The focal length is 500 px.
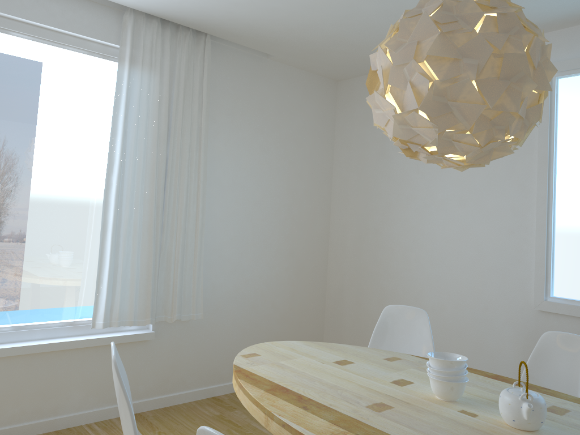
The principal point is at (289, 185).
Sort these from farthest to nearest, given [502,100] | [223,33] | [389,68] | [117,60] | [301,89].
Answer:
1. [301,89]
2. [223,33]
3. [117,60]
4. [389,68]
5. [502,100]

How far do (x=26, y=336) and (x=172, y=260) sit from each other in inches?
38.7

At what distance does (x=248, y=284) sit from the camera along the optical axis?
4.04 m

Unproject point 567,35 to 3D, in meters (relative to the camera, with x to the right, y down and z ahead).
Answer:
(1.78, -0.96, 3.21)

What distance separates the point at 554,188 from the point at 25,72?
3379 millimetres

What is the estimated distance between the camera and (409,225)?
398 centimetres

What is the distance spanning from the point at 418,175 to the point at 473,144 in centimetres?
235

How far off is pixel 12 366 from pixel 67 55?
6.32 feet

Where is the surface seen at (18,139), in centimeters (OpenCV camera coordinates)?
(-165, -28, 304)

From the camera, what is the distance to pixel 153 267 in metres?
3.36

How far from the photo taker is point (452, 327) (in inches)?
143

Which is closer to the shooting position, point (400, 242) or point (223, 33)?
point (223, 33)

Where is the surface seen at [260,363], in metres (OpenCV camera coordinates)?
(-0.13, 0.79, 2.21)

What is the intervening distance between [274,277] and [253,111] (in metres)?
1.39

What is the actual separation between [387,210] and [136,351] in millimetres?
2203

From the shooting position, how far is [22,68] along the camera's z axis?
3.06m

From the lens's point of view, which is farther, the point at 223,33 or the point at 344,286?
the point at 344,286

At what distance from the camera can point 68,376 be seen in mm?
3122

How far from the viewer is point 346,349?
2556mm

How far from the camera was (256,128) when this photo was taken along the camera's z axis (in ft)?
13.5

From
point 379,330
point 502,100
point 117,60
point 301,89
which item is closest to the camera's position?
point 502,100

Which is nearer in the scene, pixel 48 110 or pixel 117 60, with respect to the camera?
pixel 48 110

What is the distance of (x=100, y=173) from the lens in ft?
11.0
